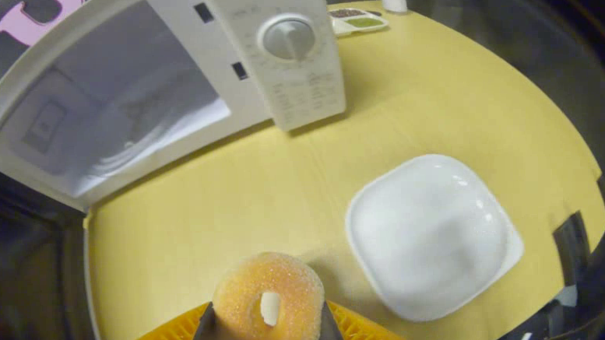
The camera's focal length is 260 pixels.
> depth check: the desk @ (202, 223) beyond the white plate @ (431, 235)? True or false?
true
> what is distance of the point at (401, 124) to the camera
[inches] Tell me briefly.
The estimated depth of the point at (401, 124) from the camera is 10.7 in.
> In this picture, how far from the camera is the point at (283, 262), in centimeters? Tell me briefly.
From the lens, the point at (283, 262) is about 12.7 cm away.
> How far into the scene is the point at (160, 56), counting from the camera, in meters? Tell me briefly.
The distance between the lens and the point at (160, 56) is 0.213 m.
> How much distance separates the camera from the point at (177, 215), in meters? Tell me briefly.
Measured from the camera, the point at (177, 215) is 0.261 m away.
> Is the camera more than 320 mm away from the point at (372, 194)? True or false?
false
